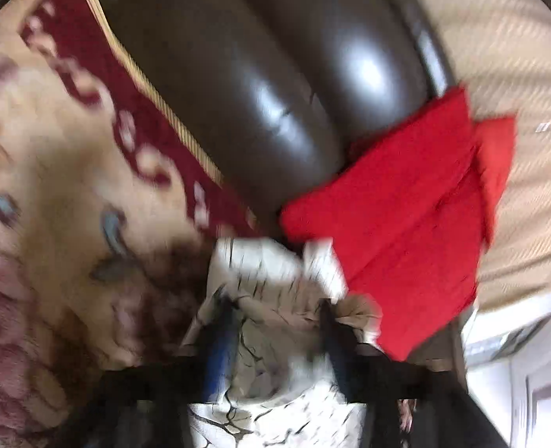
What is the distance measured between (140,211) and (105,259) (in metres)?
0.05

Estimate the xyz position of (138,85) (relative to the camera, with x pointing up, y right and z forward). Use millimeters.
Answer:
(152, -145, 197)

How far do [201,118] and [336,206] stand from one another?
227 millimetres

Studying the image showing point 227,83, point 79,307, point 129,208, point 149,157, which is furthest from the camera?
point 227,83

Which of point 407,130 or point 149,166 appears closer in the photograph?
point 149,166

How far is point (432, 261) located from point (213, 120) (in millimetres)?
590

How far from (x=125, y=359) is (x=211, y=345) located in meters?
0.10

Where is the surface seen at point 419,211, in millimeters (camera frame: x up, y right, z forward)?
(31, 295, 434)

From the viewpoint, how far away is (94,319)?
0.11 metres

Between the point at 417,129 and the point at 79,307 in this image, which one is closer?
the point at 79,307

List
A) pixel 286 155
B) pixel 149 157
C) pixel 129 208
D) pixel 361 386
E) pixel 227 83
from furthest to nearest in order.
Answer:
pixel 286 155, pixel 227 83, pixel 149 157, pixel 129 208, pixel 361 386

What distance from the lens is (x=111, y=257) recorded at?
14.0cm

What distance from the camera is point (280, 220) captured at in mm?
340

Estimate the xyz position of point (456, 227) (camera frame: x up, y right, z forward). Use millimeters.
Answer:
(0, 476, 507)

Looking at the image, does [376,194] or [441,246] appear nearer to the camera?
[376,194]

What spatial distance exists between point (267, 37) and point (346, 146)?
0.20m

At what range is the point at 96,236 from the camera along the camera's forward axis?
0.440 ft

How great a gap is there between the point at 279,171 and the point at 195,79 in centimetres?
15.9

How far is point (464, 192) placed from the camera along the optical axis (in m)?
0.47

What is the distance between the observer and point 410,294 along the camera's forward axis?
0.55 meters

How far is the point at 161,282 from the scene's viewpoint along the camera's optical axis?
16.9 cm

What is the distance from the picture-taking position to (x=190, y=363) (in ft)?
0.21

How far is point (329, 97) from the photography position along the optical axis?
315 mm
